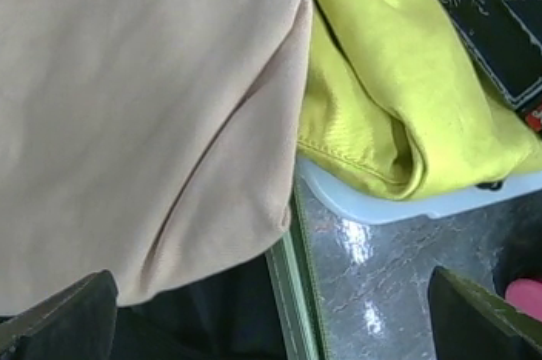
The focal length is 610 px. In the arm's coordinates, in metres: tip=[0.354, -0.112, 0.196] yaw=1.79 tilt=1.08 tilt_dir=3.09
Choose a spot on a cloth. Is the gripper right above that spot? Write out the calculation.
Cloth: at (42, 37)
Going straight down, the gripper lands at: (166, 289)
Gap right in the image ~ -0.049 m
Gap up in the image ~ 0.098 m
Image right, in the arm's axes = (cos(yaw), sin(yaw)) = (cos(1.79), sin(1.79)) = (-0.217, 0.976)
Image up, in the arm's axes = (-sin(yaw), cos(yaw)) = (-0.976, -0.217)
Move = gap right * image right + gap up * image up = -0.049 * (-0.217, 0.976) + 0.098 * (-0.976, -0.217) = (-0.085, -0.069) m
Goal = tip + move = (0.354, -0.112) + (-0.085, -0.069) = (0.269, -0.181) m
Distance to move = sqrt((-0.085)**2 + (-0.069)**2) = 0.109 m
Lined up (within 0.02 m)? 0.109 >= 0.02, so no
